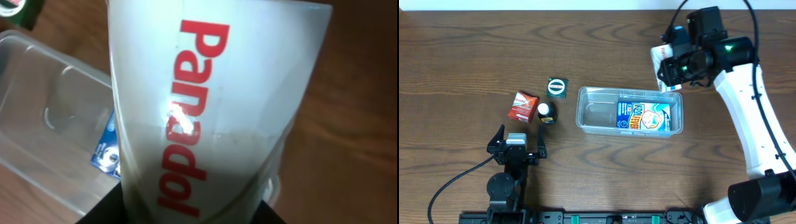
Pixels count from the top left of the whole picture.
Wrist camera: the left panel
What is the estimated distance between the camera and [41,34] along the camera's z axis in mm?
330

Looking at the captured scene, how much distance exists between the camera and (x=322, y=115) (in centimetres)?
30.2

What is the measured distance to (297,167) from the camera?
1.012 feet

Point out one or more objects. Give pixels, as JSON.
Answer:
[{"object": "white Panadol box", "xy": [207, 100]}]

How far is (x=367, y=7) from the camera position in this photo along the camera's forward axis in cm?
29.0

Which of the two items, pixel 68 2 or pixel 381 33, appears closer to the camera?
pixel 381 33

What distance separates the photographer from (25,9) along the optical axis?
0.302m

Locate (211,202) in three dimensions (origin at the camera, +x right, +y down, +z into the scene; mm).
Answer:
(4, 25, 68)

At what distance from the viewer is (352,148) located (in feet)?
0.988

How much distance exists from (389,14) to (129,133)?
349mm

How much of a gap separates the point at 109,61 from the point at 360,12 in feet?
1.053

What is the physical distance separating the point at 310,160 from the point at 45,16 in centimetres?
41.2

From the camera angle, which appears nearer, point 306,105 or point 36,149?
point 306,105

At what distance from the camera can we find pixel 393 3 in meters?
0.288

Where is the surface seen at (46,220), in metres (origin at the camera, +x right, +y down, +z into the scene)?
(-0.230, 0.164, 0.347)

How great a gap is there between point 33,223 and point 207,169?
41.0 centimetres

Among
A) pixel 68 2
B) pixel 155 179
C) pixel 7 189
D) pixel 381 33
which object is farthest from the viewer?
pixel 7 189

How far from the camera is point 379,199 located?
0.302 meters
